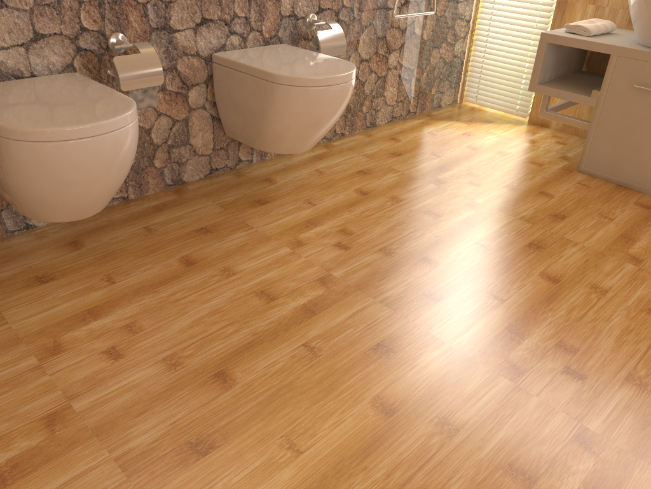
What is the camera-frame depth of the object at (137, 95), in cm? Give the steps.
Opposite edges: (112, 73), (156, 88)
True span parallel to the image plane ~ 15.6 cm
Span in pixels = sqrt((156 - 112)**2 + (88 - 73)**2) = 46 px
Focal length ~ 560 px
Distance = focal length * true span / span in pixels = 560 * 15.6 / 46 = 189.9 cm
